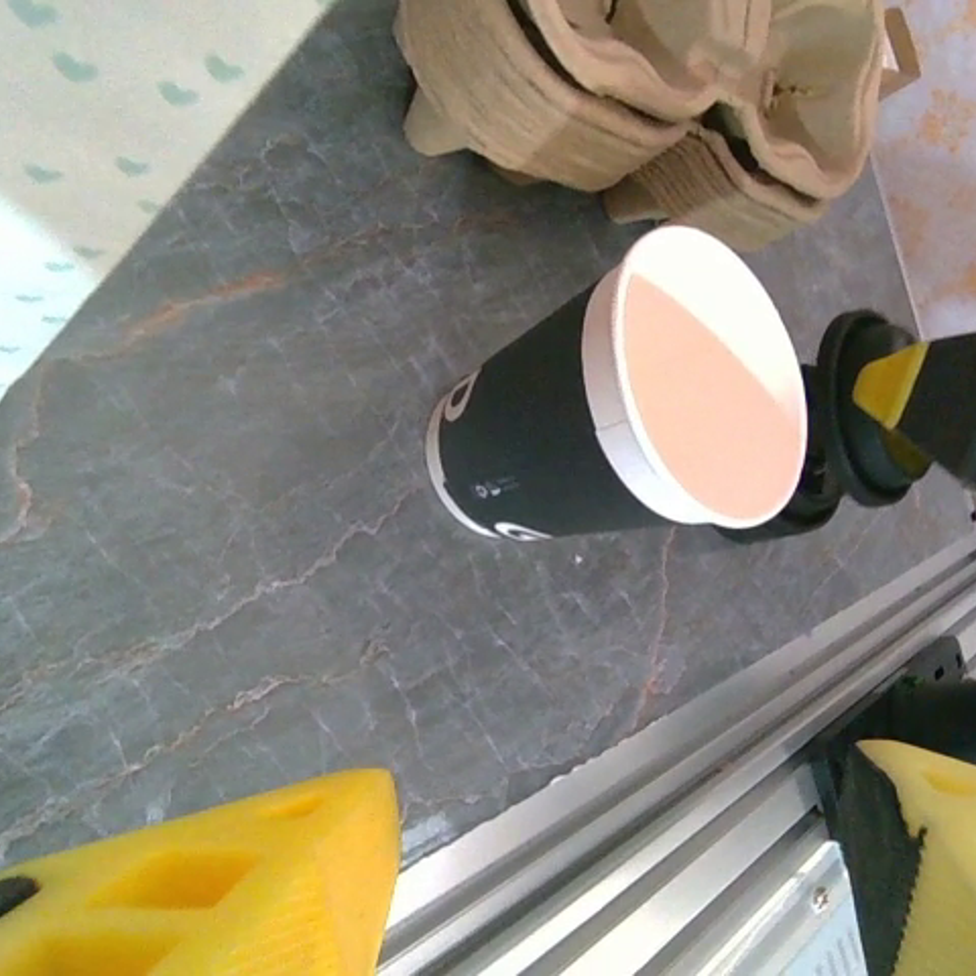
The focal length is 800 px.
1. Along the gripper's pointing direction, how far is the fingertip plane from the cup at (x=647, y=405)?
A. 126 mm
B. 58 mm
A.
